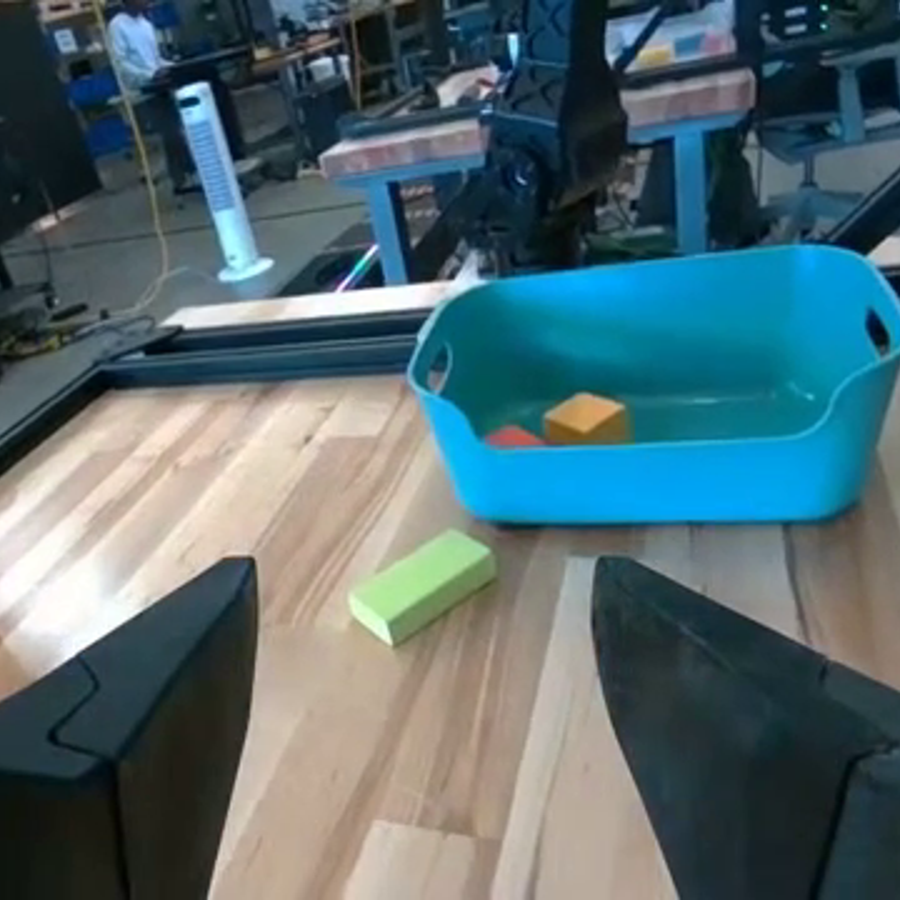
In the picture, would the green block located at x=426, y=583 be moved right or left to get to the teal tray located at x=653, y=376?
right
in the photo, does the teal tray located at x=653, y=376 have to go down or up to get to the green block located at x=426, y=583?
down
